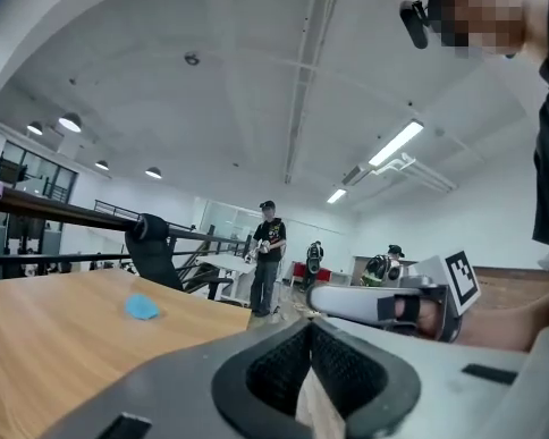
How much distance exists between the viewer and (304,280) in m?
4.670

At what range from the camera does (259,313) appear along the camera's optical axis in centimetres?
251.3

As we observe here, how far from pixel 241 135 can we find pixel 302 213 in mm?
3141

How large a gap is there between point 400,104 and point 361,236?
14.644 feet

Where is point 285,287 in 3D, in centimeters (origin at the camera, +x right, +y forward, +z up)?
(27.0, 462.0, -193.4)

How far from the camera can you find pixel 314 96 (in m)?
2.319

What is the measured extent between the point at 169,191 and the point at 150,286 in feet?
20.069

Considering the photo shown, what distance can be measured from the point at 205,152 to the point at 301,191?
341.5 cm

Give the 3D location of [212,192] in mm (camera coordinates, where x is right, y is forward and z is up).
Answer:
(-2147, 5895, 947)

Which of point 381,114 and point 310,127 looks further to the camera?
point 310,127

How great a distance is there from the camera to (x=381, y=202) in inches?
174.86

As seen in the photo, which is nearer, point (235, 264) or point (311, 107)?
point (235, 264)

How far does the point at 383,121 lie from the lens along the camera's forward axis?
2.192 metres

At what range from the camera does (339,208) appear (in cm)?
585.9

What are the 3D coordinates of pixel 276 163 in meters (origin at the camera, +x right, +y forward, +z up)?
(0.026, 5.036, 1.663)

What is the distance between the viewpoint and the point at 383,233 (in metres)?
4.002

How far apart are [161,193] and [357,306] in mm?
7083

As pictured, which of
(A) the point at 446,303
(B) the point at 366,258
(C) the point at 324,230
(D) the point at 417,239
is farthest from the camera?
(C) the point at 324,230

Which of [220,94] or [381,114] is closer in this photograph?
[381,114]

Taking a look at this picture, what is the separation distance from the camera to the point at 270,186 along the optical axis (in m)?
5.979

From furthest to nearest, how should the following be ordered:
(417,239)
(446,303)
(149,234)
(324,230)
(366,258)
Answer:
1. (324,230)
2. (366,258)
3. (417,239)
4. (149,234)
5. (446,303)

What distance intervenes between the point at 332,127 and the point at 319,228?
3.599m

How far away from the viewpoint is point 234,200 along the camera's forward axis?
19.347ft
